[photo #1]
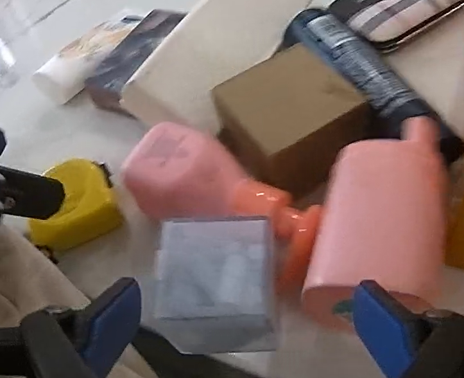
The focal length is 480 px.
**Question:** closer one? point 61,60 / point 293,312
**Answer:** point 293,312

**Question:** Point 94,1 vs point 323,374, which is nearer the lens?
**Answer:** point 323,374

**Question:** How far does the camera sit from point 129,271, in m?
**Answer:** 0.248

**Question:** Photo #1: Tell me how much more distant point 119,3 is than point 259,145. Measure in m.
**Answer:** 0.194

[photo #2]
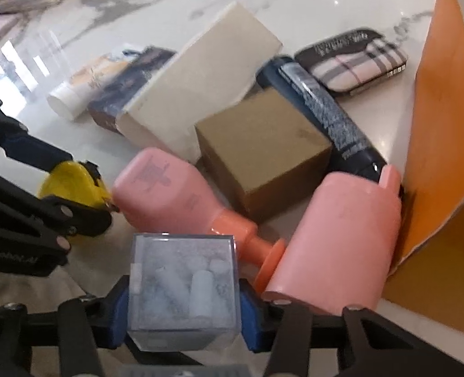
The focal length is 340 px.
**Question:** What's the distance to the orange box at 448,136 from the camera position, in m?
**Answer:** 0.125

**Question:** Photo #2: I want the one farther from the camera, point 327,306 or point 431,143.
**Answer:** point 431,143

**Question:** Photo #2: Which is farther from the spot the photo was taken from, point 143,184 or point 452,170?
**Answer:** point 143,184

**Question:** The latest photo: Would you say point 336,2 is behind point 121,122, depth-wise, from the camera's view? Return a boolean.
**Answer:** true

